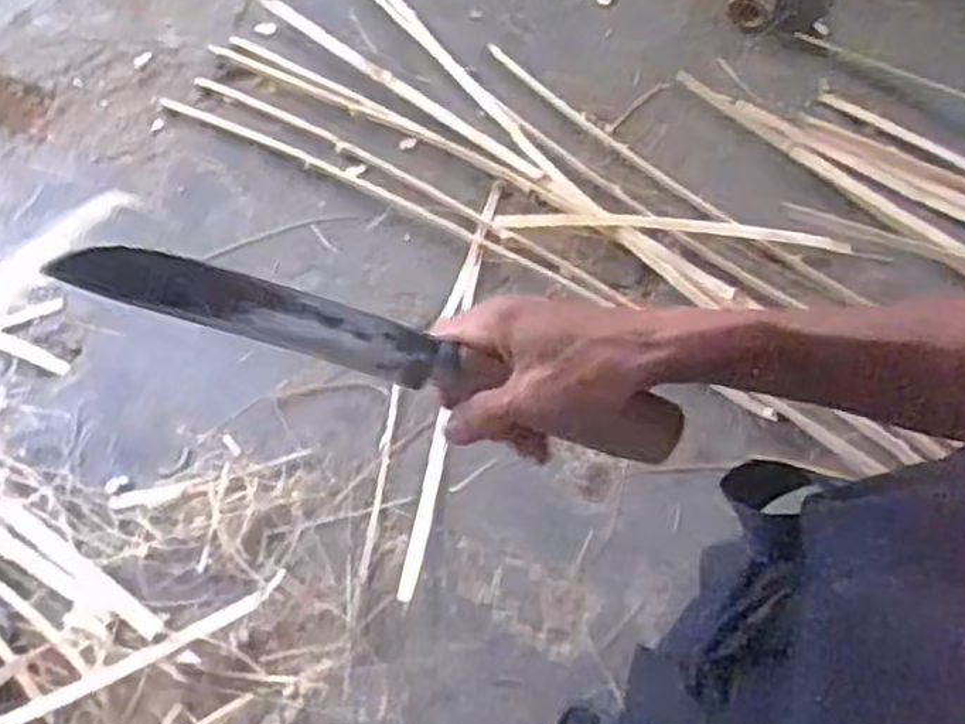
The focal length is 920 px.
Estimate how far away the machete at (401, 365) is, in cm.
43.9
